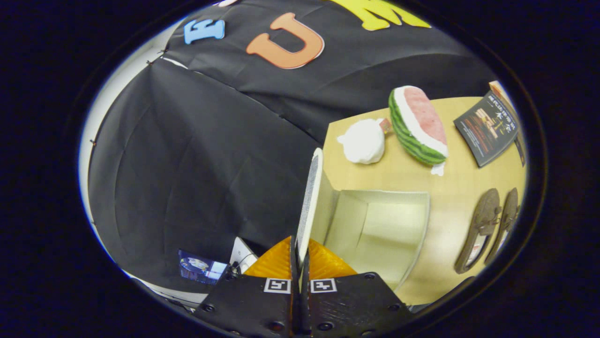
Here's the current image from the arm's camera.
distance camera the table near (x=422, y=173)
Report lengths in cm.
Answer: Approximately 33.7 centimetres
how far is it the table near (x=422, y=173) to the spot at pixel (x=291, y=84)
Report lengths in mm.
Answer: Approximately 712 millimetres
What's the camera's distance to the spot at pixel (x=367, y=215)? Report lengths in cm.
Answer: Approximately 40.3 centimetres
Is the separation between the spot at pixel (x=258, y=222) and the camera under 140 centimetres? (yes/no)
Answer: Yes
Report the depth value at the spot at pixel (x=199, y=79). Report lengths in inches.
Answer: Approximately 21.8 inches
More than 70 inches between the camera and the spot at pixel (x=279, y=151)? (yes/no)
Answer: No
